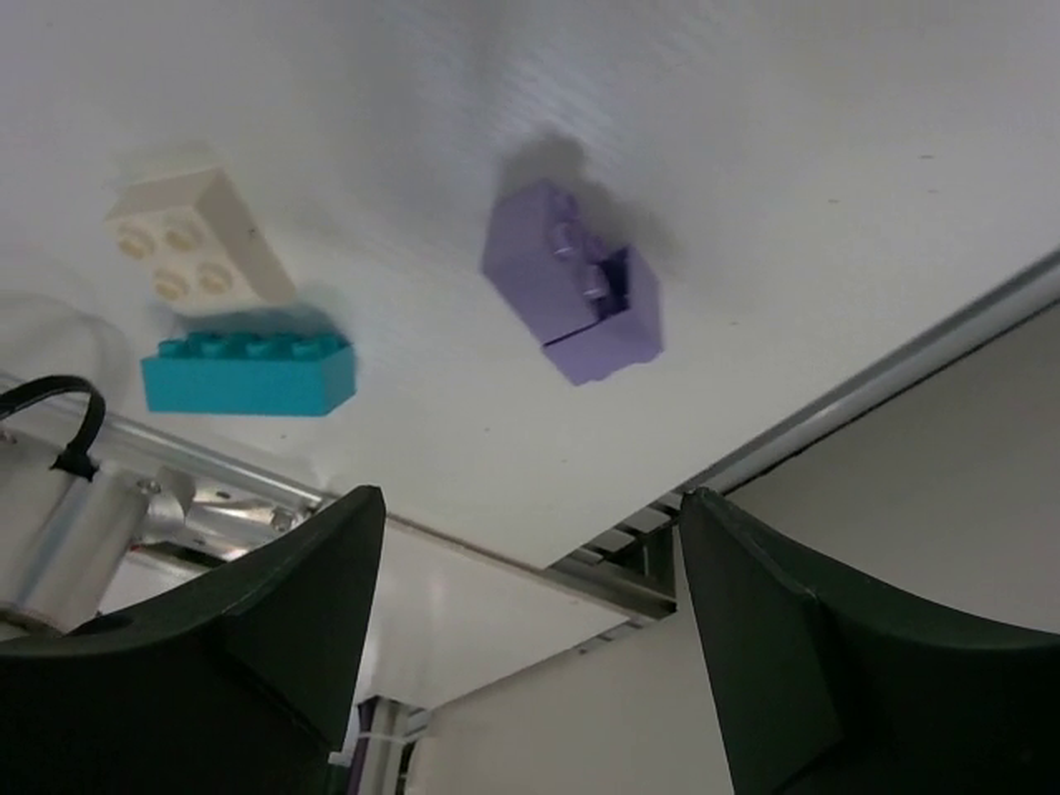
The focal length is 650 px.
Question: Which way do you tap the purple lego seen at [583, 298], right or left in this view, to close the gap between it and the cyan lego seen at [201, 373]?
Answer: left

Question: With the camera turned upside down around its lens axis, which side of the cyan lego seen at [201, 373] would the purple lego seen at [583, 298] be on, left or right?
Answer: left

